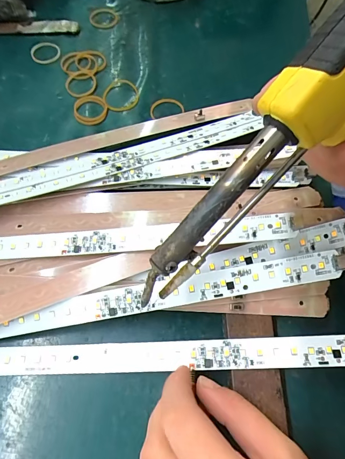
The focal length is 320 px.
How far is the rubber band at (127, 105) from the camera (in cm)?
31.2
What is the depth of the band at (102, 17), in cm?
36.3
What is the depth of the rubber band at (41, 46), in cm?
33.4
